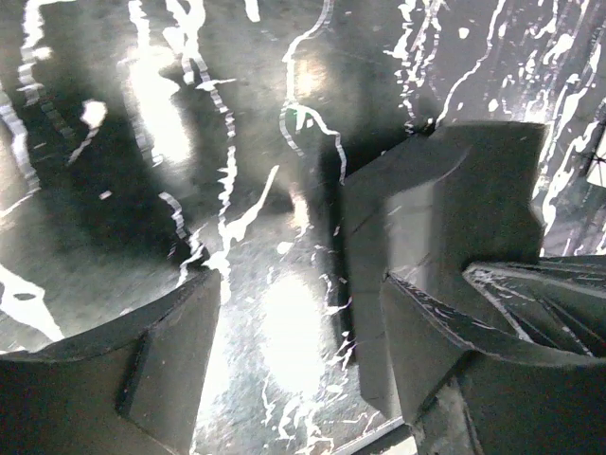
**Question:** Order pixel x=235, y=82 and pixel x=392, y=38 by distance to the camera: which is closest?
**Answer:** Pixel x=235, y=82.

**Question:** Has pixel x=196, y=17 got more than 14 cm of space between it and the camera?
**Answer:** No.

**Question:** Give me the depth of pixel x=19, y=256. Report lengths in cm. Roughly is fine.
**Answer:** 12 cm.

**Question:** Estimate depth: pixel x=260, y=274. Report lengths in cm. Roughly is fine.
**Answer:** 17 cm.

**Question:** Between pixel x=260, y=274 and pixel x=392, y=38, how far is it in cm? Roughly is fine.
**Answer:** 11 cm.

